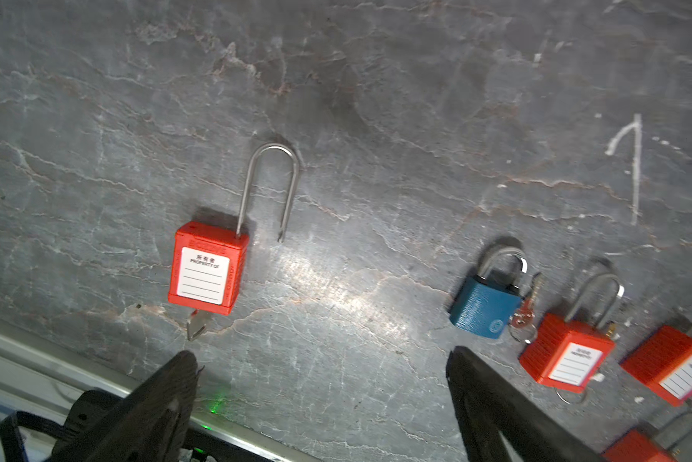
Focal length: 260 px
<question>is the gripper more than 4 centimeters off target relative to the key near <195, 328>?
(a) No
(b) Yes</question>
<answer>(b) Yes</answer>
<question>I need the red padlock near <202, 272> lined up with the gripper without moving the gripper. Should I move it left or right, as it appears in the image?
(a) left
(b) right</question>
<answer>(b) right</answer>
